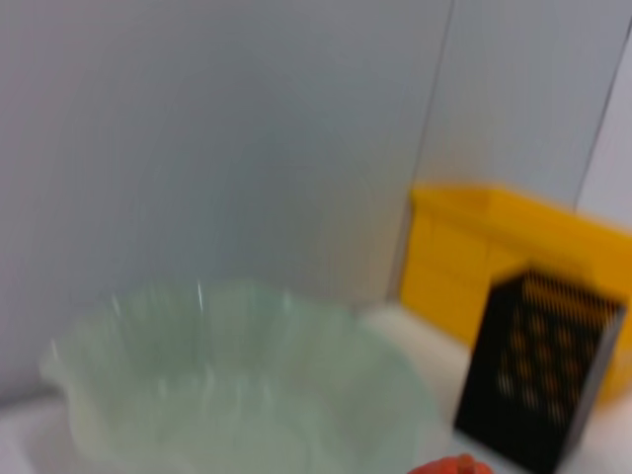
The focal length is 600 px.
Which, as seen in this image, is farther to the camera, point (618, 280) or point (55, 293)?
point (618, 280)

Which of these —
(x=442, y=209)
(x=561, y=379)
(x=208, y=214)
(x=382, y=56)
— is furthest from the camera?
(x=442, y=209)

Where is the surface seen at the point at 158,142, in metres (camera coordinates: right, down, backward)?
(-0.097, -0.063, -0.387)

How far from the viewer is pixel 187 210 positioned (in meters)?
0.418

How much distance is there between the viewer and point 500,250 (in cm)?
51.3

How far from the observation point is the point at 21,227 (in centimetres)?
35.2

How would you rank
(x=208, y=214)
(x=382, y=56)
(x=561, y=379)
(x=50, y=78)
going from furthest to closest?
(x=382, y=56), (x=208, y=214), (x=561, y=379), (x=50, y=78)

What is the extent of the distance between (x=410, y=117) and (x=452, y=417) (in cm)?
25.8

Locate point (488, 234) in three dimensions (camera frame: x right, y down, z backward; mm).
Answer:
(153, -5, -518)

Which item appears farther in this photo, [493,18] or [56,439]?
[493,18]

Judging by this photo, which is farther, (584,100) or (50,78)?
(584,100)

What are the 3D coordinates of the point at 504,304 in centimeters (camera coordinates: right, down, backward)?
(12.5, 4.1, -38.7)

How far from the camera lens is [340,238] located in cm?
53.2

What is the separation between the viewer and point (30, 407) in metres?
0.376

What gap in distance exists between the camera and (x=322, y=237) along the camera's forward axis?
20.29 inches

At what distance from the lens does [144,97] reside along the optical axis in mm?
372

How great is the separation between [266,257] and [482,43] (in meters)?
0.293

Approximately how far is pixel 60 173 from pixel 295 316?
18.5cm

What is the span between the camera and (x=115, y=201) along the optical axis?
383mm

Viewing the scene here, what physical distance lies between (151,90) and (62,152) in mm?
65

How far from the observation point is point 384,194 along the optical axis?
1.810 feet

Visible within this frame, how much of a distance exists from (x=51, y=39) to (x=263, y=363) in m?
0.250

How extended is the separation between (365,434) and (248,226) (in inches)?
6.87
